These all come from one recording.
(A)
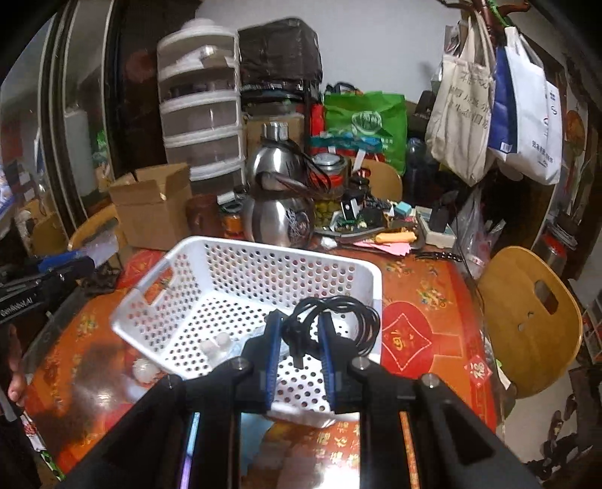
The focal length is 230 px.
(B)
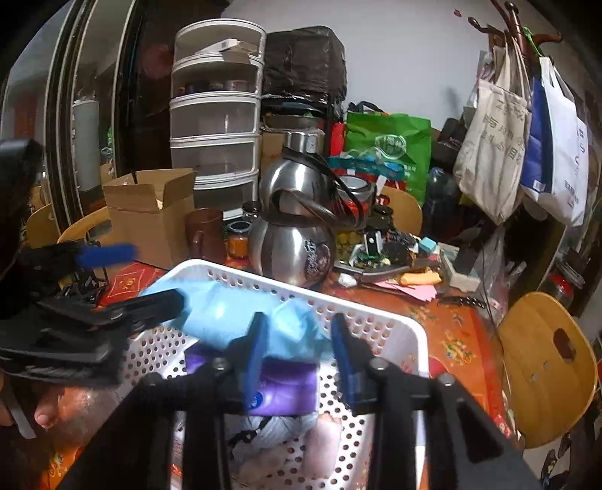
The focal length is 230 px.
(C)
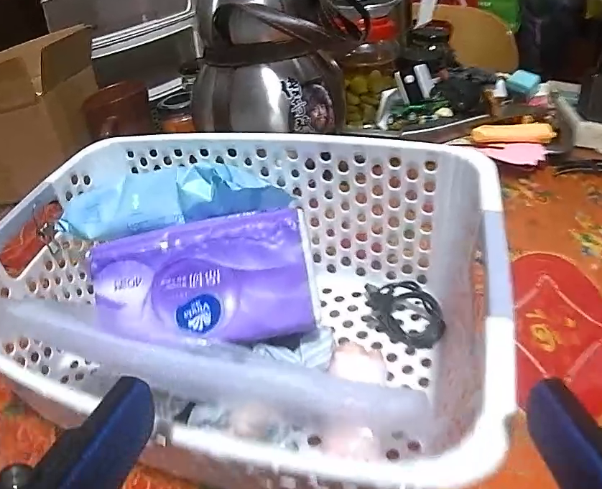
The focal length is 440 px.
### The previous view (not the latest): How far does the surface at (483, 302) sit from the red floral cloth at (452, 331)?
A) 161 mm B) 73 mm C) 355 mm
A

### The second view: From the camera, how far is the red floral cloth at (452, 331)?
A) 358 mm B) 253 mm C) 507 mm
A

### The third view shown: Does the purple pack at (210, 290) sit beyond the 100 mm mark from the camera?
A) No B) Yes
B

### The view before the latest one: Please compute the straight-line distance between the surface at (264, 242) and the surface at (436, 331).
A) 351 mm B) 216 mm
A

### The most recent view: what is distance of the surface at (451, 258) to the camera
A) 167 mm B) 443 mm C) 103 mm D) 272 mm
D

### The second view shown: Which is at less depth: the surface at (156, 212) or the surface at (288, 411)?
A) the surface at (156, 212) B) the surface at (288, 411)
B

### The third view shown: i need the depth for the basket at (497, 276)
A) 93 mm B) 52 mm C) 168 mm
C

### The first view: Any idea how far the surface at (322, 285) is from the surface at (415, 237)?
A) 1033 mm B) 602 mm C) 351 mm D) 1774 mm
C

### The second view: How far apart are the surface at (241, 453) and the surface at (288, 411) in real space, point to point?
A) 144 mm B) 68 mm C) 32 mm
B

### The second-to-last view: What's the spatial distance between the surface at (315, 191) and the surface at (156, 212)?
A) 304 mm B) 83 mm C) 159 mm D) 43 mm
A

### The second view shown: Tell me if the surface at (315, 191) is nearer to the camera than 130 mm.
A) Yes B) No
B

